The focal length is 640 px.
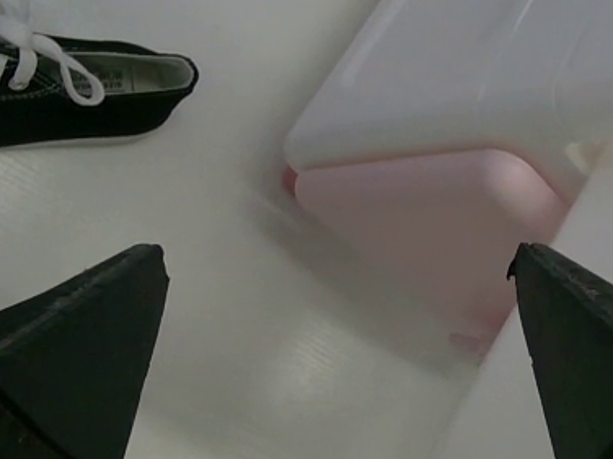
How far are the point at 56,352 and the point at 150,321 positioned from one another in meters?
0.042

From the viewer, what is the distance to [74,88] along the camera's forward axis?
358 millimetres

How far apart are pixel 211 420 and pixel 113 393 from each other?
367mm

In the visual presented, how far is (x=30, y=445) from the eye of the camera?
9.7 centimetres

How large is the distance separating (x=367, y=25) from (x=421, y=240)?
172 millimetres

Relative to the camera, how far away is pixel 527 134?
0.817 ft

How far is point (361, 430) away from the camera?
0.541 m

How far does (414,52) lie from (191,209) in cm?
20.2

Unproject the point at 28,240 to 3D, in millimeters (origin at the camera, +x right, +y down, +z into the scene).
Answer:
(-172, 6, 413)

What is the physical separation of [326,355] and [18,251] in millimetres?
241

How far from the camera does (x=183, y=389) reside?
465 millimetres

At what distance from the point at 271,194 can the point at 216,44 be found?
120 mm

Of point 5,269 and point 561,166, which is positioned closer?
point 561,166

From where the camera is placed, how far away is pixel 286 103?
0.503m

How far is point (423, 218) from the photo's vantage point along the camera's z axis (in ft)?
1.072

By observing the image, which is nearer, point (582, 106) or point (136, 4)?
point (582, 106)

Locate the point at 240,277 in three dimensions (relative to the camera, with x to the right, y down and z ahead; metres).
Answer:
(-0.048, 0.035, 0.485)

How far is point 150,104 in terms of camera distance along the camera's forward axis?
1.300 feet

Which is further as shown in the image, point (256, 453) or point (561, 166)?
point (256, 453)

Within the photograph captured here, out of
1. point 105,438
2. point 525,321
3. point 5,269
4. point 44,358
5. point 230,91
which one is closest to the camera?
point 44,358

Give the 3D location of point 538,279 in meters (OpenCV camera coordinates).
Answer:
(0.048, 0.010, 0.130)

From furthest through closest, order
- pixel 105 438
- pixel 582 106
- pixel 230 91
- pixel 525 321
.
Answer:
pixel 230 91 > pixel 582 106 > pixel 525 321 > pixel 105 438

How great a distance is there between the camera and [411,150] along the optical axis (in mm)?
306
